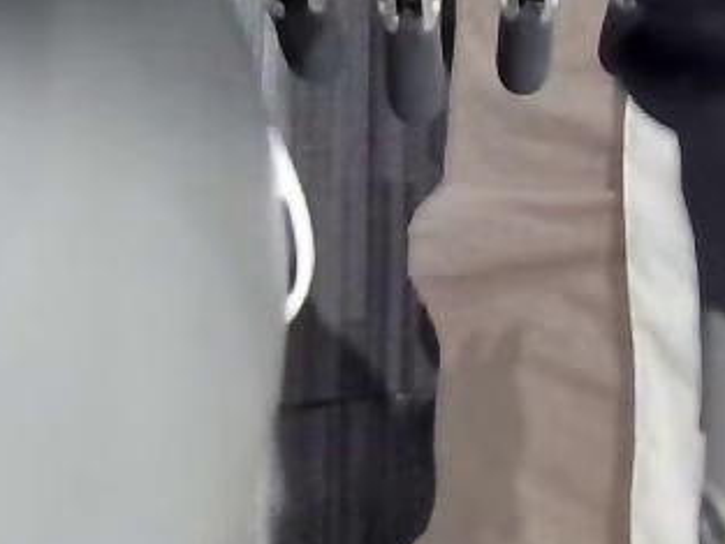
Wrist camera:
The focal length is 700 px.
The spot at (156,503) vs the spot at (105,96): is the first one nearer the camera? Answer yes or no.
yes
Which is more close to camera, the spot at (42,452) or the spot at (165,188)? Tell me briefly.
Looks like the spot at (42,452).
Camera distance of the spot at (91,26)? Tell me briefly.
Somewhere near 11.0 cm.
